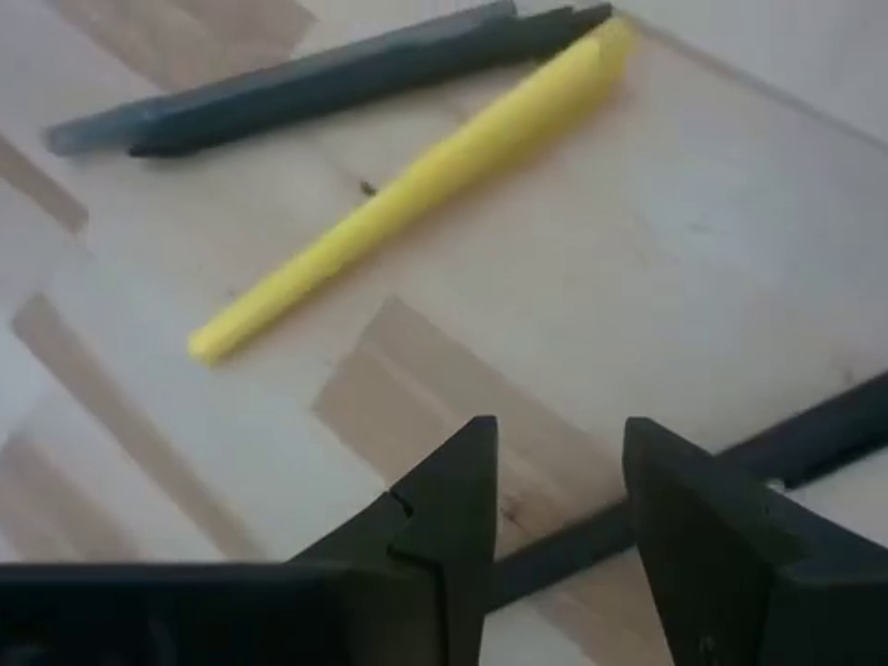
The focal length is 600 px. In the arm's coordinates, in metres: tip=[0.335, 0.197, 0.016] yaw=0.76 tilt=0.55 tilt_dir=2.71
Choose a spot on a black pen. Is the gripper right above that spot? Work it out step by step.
Black pen: at (800, 439)
Where the gripper would land: (583, 436)
Error right in the picture: about 0.047 m
Error up in the picture: about 0.000 m
Picture right, in the arm's axes = (cos(yaw), sin(yaw)) = (cos(0.76), sin(0.76)) = (0.725, 0.689)
Picture up, in the arm's axes = (-sin(yaw), cos(yaw)) = (-0.689, 0.725)
Move = error right * picture right + error up * picture up = 0.047 * (0.725, 0.689) + 0.000 * (-0.689, 0.725) = (0.034, 0.032) m
New position = tip + move = (0.335, 0.197) + (0.034, 0.032) = (0.369, 0.229) m
Length of the move = sqrt(0.034^2 + 0.032^2) = 0.047 m
Lined up (within 0.02 m)? 0.047 >= 0.02, so no
